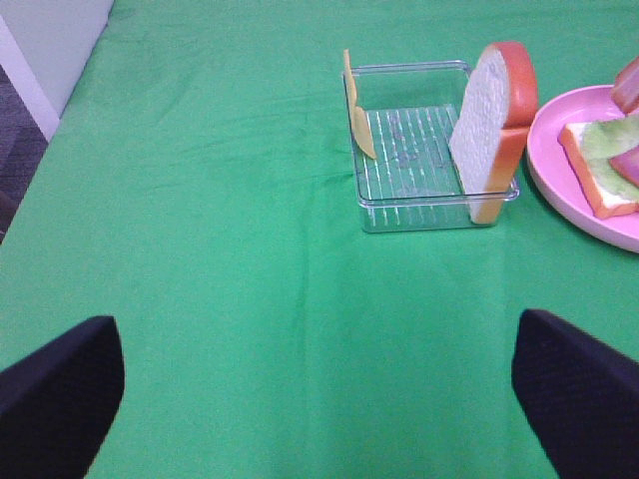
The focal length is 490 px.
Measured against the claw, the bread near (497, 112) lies right.
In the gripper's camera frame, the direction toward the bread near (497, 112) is up.
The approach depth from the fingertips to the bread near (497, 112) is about 27 cm.
